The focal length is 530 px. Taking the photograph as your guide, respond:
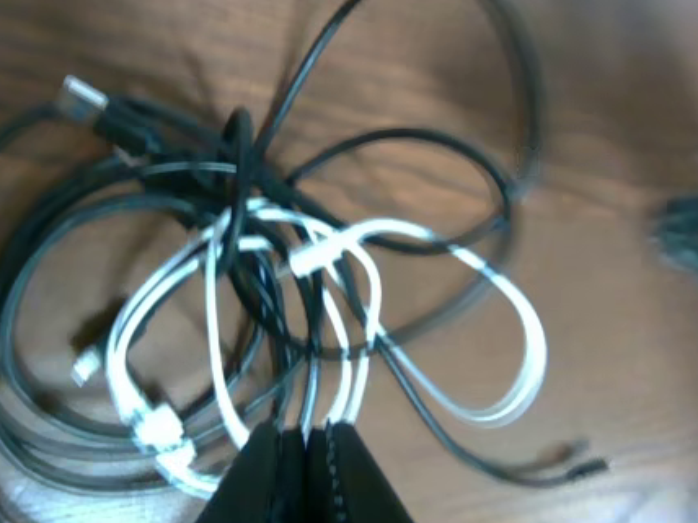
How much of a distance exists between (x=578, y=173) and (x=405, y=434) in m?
0.198

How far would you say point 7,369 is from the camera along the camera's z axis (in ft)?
0.548

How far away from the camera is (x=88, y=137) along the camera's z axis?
0.611 ft

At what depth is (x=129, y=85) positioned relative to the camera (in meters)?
0.195

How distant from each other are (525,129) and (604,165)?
0.249 ft

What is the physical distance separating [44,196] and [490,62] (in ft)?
0.788

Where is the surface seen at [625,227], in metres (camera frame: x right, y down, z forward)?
(0.183, -0.023, 0.368)

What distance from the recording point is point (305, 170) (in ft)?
0.768

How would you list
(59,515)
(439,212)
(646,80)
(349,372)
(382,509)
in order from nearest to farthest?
(382,509) < (59,515) < (349,372) < (439,212) < (646,80)

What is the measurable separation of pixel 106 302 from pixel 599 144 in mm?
315

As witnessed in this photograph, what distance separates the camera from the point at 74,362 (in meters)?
0.180

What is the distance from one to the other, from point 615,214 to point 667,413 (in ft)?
0.484

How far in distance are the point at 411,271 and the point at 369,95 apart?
8.8 centimetres

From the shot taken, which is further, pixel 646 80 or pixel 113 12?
pixel 646 80

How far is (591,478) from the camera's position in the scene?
33.7 cm

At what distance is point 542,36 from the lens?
1.077 ft

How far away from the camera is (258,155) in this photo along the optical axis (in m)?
0.214

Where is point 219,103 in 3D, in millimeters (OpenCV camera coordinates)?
(-54, -65, 215)

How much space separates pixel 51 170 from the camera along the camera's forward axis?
17.9 cm

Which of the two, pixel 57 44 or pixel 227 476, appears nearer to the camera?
pixel 227 476

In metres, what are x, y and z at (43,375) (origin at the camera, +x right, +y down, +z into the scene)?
(-0.106, 0.040, 0.175)

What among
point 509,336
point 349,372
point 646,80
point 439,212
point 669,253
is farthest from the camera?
point 646,80

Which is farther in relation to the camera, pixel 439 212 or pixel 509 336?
pixel 509 336
